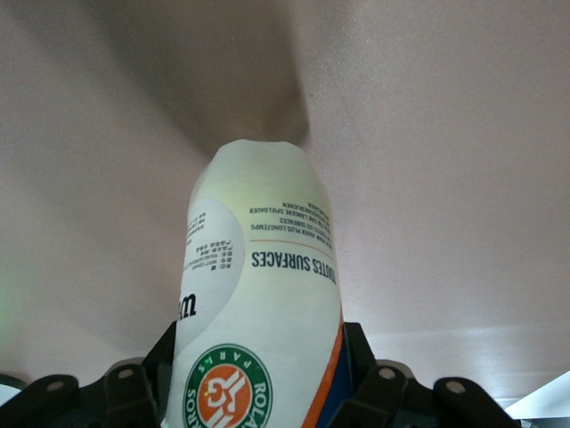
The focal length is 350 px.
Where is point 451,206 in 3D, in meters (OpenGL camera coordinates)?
(0.126, 0.009, -0.265)

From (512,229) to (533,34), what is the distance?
0.174 metres

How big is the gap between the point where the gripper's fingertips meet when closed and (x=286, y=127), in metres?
0.123

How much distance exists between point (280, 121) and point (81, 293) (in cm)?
29.4

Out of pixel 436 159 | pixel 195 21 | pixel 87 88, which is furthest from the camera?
pixel 436 159

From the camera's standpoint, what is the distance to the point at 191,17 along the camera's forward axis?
157 mm

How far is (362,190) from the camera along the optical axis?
0.249 meters

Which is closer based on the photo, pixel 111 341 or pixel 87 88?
pixel 87 88

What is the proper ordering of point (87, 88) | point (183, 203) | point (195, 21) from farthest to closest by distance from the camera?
point (183, 203)
point (87, 88)
point (195, 21)

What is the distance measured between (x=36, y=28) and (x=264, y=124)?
0.117 meters

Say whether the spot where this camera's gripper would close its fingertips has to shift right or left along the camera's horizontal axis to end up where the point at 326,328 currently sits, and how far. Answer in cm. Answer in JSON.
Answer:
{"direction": "right", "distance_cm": 2.4}

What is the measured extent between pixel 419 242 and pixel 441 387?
0.212 meters

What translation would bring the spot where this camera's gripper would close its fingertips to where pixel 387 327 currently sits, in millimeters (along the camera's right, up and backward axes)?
(142, -82, -288)

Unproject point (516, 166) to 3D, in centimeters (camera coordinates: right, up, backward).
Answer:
(15.6, 3.5, -23.4)

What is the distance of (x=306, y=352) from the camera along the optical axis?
11.5 cm

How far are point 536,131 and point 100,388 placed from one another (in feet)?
0.858

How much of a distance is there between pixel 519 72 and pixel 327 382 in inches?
7.28

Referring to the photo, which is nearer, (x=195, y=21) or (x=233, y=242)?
(x=233, y=242)

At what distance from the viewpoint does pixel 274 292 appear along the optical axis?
0.120 meters

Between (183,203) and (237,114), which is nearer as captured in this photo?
(237,114)

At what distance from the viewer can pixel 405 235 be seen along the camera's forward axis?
0.294 m

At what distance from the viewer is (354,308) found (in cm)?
40.5

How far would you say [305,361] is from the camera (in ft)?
0.374

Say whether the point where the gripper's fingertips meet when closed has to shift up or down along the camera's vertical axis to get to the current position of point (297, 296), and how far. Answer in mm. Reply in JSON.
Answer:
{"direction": "up", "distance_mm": 34}

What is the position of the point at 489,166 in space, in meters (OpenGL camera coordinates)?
(0.138, 0.035, -0.234)

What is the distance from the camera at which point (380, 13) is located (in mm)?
158

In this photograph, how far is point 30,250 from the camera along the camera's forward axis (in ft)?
0.965
